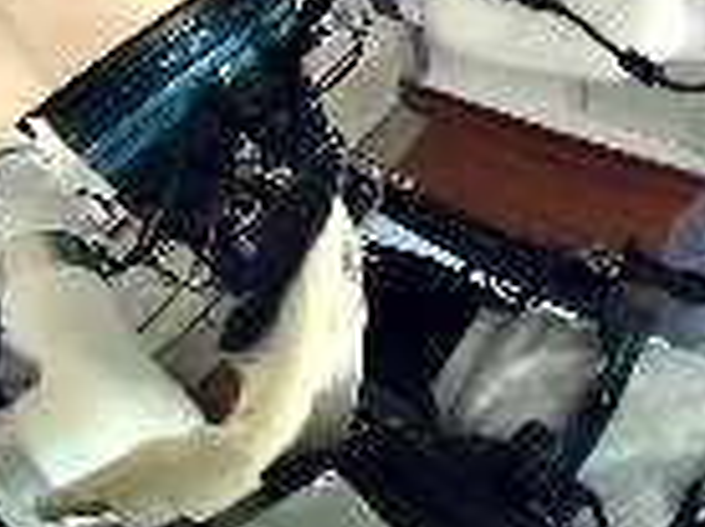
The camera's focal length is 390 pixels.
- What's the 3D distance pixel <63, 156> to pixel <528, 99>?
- 1.66 meters.
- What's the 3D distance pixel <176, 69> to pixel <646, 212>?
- 1.51 meters.
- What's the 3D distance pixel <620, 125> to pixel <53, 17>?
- 1.71 meters.
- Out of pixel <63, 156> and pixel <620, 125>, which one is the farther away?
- Pixel <620, 125>.
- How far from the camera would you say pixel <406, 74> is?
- 1.77 meters.
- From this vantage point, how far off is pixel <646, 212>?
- 1.25 meters.
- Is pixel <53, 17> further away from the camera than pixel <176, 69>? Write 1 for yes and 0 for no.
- 0
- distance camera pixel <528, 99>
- 1.50 meters.
